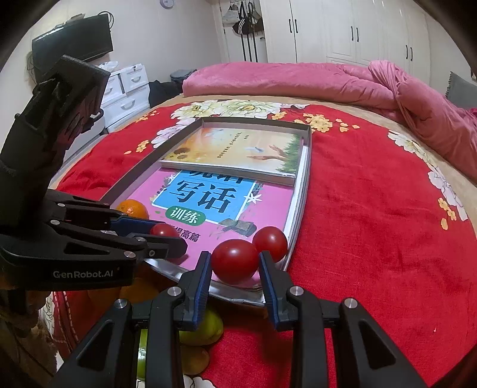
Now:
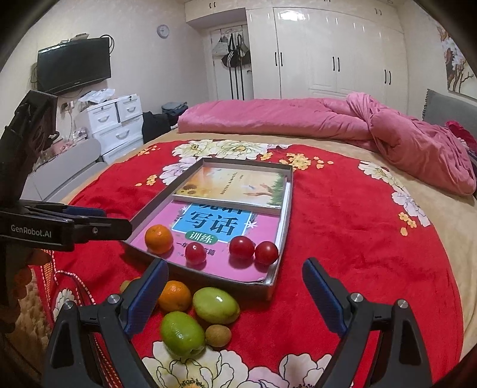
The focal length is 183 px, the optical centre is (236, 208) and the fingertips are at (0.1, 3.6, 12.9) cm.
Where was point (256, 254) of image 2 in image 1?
[255, 244]
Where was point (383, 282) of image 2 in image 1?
[422, 294]
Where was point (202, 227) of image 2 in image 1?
[188, 201]
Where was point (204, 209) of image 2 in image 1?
[195, 177]
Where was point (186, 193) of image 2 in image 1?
[176, 158]
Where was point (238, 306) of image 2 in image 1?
[219, 325]
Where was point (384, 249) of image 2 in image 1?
[425, 247]
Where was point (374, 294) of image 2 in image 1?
[410, 312]
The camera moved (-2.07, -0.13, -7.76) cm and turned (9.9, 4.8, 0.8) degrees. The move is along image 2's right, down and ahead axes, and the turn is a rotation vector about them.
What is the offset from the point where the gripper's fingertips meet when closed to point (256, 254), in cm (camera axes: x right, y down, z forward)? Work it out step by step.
Same point in image 1: (255, 244)
Lens distortion: small
With the camera's turn undone = (255, 244) rotated by (-9.9, -4.8, -0.8) degrees = (241, 278)
Parallax in y = 278 − 254 = 24 px
Pixels from centre = 278 − 208 = 70 px
Depth = (focal length × move down − pixels from centre × move ahead) / parallax = (183 × (-0.13) − 70 × (-7.76)) / 24 = (-23.79 − (-543.2)) / 24 = 519.41 / 24 = 21.6 cm
Right of the camera = (x − centre x) × depth / focal length = (256 − 236) × 21.6 / 183 = 2.4 cm
Down from the camera = (y − centre y) × depth / focal length = (254 − 208) × 21.6 / 183 = 5.4 cm
From the fingertips = (right, down, depth) − fingertips = (2.4, 5.4, 21.6) − (0.1, 3.6, 12.9) = (2.3, 1.8, 8.7) cm
Would the fingertips close on that exact spot? no
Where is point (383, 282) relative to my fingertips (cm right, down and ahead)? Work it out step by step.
Same point in image 1: (422, 294)
Lens distortion: too large to triangulate
Estimated depth ≈ 16.4 cm
Right of the camera ≈ 18.9 cm
Down from the camera ≈ 9.5 cm
From the fingertips = (right, down, depth) − fingertips = (18.9, 9.5, 16.4) − (0.1, 3.6, 12.9) = (18.8, 5.9, 3.5) cm
Would the fingertips close on that exact spot? no
